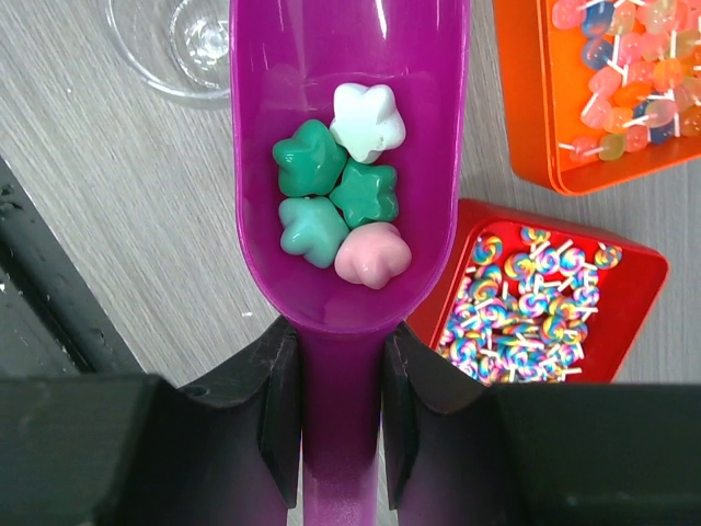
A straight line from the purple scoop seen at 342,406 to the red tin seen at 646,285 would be 0.352 meters long.
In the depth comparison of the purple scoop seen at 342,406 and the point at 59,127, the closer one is the purple scoop seen at 342,406.
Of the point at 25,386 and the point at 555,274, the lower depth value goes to the point at 25,386.
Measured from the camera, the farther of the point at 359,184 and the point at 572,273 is the point at 572,273.
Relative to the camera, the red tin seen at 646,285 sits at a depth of 0.359 meters.
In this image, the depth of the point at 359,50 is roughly 0.121 meters.
